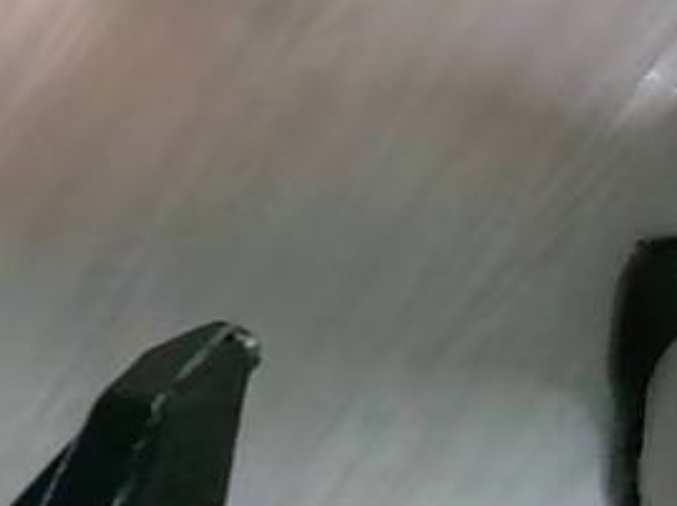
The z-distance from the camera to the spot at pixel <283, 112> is 604 millimetres.
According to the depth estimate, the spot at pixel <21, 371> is 650 millimetres from the camera.
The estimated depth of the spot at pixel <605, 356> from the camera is 599 millimetres.
